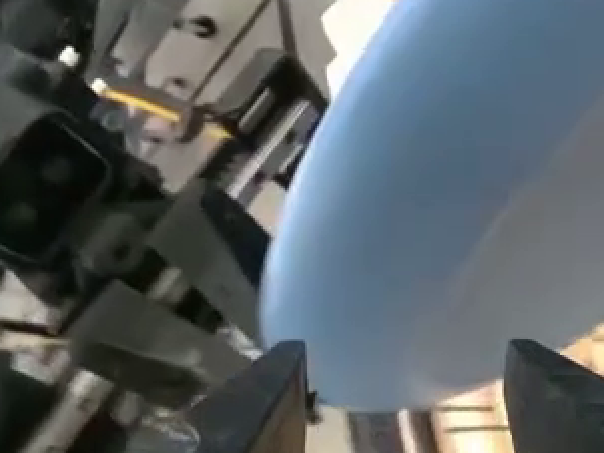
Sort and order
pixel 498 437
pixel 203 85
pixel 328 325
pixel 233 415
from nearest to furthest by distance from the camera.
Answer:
pixel 233 415, pixel 328 325, pixel 498 437, pixel 203 85

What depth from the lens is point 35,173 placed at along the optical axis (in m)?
0.21

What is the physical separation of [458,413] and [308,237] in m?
0.53

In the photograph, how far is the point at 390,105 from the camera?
0.13 metres

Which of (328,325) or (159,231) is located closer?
(328,325)

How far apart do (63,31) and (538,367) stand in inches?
10.07

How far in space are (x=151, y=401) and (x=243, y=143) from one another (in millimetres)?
98

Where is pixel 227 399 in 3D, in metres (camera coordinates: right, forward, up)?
(-0.009, 0.078, -0.021)

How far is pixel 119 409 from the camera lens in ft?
0.76

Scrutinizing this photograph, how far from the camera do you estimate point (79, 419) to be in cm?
22.9

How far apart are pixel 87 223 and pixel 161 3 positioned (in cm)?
301.4

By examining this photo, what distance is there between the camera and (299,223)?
0.15m

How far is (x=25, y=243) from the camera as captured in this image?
0.22 m

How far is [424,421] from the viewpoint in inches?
25.79

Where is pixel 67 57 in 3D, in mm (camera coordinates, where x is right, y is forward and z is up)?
(-95, 278, 69)

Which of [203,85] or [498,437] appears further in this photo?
[203,85]

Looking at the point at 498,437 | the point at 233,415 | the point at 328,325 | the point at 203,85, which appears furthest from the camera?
the point at 203,85

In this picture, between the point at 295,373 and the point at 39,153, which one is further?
the point at 39,153

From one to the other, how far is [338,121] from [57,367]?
157 millimetres

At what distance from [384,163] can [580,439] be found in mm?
72

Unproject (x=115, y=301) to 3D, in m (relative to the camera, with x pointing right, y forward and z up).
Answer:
(-0.062, 0.222, -0.025)

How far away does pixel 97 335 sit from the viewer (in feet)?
0.72

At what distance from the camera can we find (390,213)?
0.466 feet
